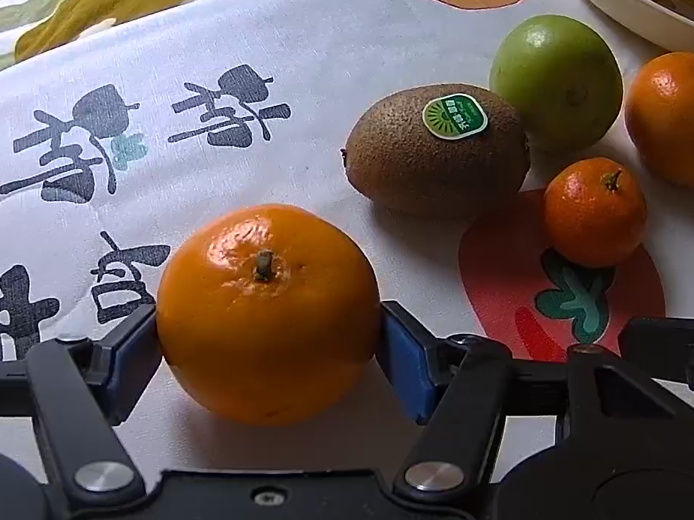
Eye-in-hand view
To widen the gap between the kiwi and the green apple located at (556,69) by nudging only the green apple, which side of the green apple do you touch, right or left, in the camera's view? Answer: left
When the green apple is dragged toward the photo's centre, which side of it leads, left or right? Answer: left
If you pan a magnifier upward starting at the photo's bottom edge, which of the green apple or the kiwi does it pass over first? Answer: the kiwi
